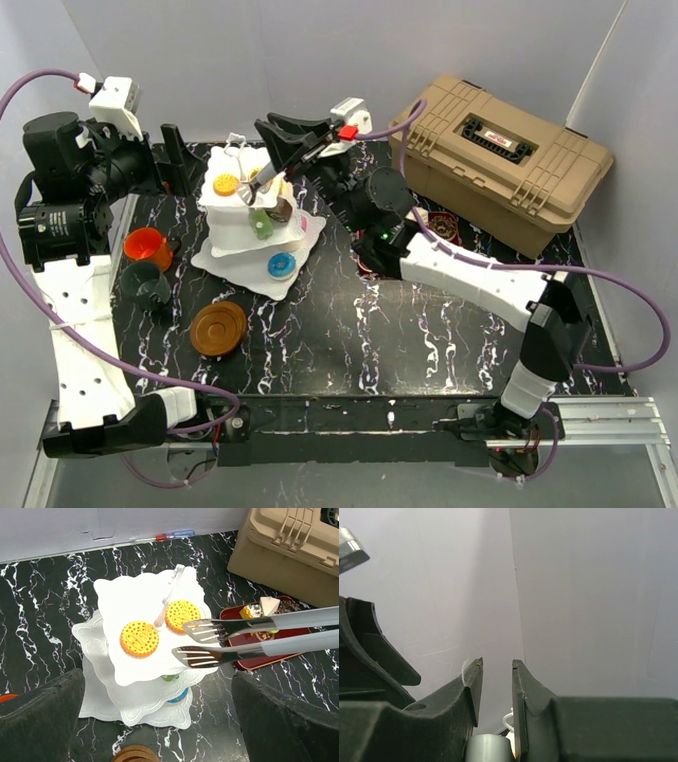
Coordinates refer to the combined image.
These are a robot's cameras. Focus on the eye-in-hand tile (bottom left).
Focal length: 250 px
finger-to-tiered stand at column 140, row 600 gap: 20.0 cm
